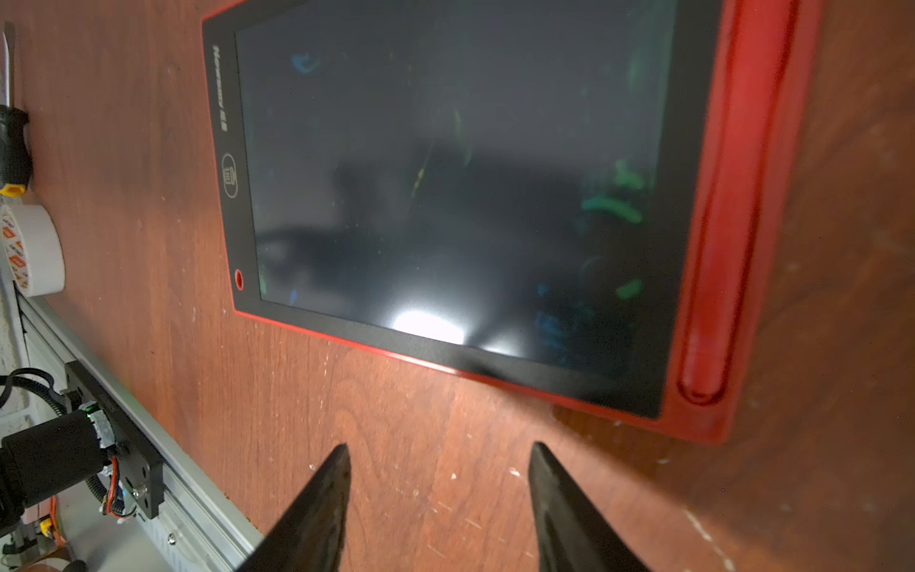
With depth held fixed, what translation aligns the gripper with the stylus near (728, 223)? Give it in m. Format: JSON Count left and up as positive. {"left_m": -0.066, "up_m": 0.066}
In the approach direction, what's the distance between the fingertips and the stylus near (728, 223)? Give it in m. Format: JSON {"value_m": 0.011}
